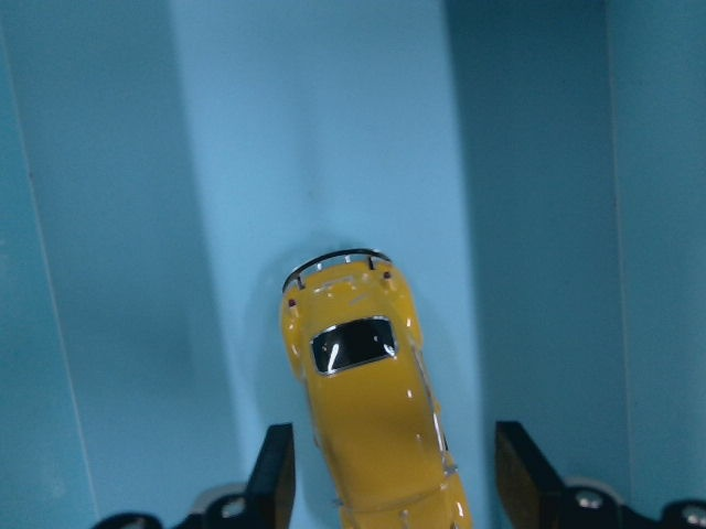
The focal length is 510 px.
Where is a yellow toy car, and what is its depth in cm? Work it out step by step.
Pixel: (351, 331)
Opposite edges: (312, 414), (428, 383)
Apparent size = sqrt((428 - 312)^2 + (414 - 383)^2) = 120 px
Actual size: about 3.8 cm
Distance = focal length * actual size / apparent size = 510 * 3.8 / 120 = 16.1 cm
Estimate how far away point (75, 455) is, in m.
0.20
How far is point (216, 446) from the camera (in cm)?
20.7
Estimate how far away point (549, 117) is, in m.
0.20
